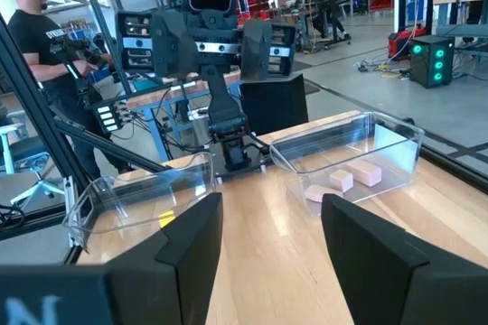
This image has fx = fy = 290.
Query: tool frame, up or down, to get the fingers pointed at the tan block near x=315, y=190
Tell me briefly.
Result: The gripper should go down.
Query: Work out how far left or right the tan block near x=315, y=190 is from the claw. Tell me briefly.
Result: About 12.1 centimeters right, I think.
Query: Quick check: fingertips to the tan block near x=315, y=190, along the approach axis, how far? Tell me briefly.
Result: That'd be 38.6 centimeters.
